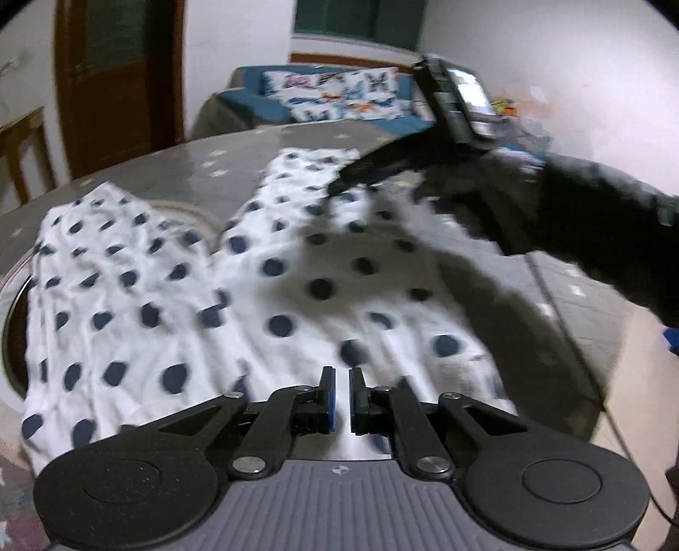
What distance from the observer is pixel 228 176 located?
38.0 centimetres

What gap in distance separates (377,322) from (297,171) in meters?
0.261

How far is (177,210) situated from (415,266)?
26.4 cm

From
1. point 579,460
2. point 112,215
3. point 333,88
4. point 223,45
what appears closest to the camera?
point 579,460

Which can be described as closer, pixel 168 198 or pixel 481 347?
pixel 481 347

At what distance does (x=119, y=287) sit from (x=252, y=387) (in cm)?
15.5

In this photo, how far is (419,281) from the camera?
265 millimetres

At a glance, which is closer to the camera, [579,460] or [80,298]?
[579,460]

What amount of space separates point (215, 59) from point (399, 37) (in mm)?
2373

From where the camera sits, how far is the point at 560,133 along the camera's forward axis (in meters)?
2.103

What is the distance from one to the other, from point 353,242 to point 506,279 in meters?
0.160

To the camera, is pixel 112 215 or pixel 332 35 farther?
pixel 332 35

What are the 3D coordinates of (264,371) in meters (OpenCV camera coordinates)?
(-0.046, 0.044, 0.181)

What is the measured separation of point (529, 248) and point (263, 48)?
7.524ft

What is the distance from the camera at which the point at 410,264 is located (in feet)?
0.914

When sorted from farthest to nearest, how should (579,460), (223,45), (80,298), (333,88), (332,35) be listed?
(332,35) → (333,88) → (223,45) → (80,298) → (579,460)

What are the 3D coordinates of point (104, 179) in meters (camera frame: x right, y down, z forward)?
(-0.370, -0.185, 0.364)

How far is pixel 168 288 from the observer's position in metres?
0.215

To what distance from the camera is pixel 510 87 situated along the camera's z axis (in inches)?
89.88

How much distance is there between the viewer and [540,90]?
2.034 meters

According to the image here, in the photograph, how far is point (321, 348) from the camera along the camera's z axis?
0.204 meters

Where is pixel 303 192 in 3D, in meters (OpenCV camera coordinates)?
(-0.045, -0.124, 0.356)

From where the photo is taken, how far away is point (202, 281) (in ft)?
0.731
